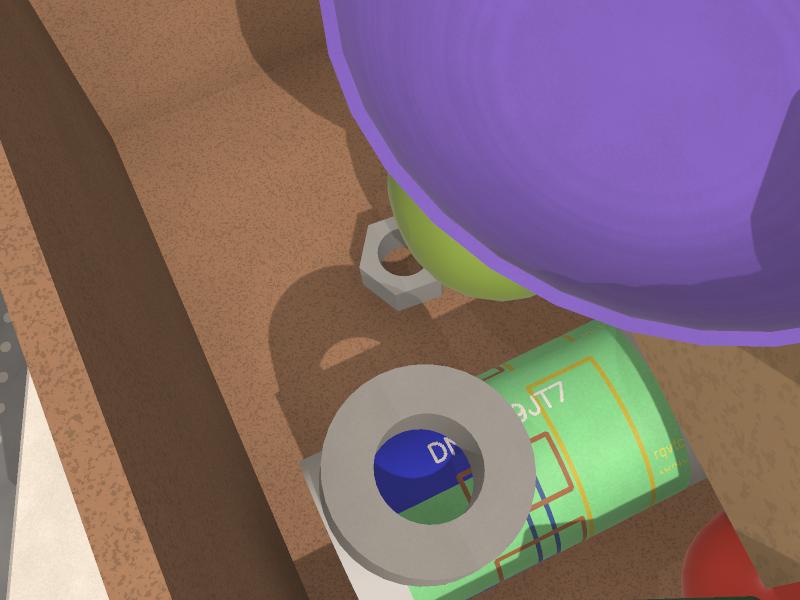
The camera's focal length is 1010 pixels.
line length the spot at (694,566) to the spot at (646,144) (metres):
0.145
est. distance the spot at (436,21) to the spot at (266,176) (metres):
0.191
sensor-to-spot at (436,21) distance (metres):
0.248
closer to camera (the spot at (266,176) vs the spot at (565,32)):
spot at (565,32)
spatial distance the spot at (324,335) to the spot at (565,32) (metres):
0.179
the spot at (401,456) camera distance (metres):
0.314
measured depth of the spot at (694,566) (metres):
0.318
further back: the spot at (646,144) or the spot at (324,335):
spot at (324,335)
